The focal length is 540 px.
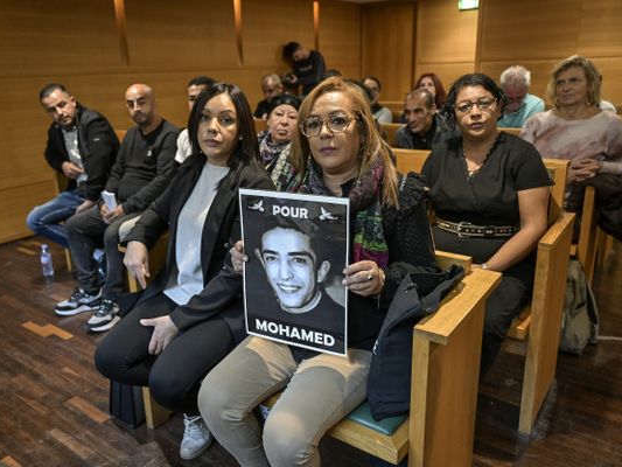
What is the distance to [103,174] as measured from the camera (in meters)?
3.37

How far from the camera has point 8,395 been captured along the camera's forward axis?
2332 mm

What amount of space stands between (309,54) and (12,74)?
3776 mm

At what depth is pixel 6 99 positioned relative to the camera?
14.4 feet

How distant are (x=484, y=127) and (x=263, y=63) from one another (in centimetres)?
541

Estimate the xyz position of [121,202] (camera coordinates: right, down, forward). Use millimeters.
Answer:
(-1146, -188, 3240)

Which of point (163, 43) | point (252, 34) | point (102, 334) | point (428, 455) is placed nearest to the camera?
point (428, 455)

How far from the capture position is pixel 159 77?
5.64 meters

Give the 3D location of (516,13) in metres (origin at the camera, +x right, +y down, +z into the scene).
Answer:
(2.39, -2.56, 6.23)

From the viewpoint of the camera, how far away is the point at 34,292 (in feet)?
11.2

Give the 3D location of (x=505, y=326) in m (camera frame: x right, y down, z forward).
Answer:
(0.64, 0.31, 1.77)

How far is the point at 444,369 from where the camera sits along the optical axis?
50.4 inches

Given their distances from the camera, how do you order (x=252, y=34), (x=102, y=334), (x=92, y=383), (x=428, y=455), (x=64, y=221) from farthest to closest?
1. (x=252, y=34)
2. (x=64, y=221)
3. (x=102, y=334)
4. (x=92, y=383)
5. (x=428, y=455)

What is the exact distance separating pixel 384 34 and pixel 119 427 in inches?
317

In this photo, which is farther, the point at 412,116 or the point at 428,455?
the point at 412,116

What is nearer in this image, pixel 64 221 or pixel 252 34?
pixel 64 221

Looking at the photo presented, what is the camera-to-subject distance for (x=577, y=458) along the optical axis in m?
1.85

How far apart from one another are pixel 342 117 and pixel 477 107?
0.73m

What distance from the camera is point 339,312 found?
1311mm

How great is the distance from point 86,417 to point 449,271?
1.61 m

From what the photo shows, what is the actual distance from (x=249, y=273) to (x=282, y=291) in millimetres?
120

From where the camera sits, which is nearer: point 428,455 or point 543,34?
point 428,455

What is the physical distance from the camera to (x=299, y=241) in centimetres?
131
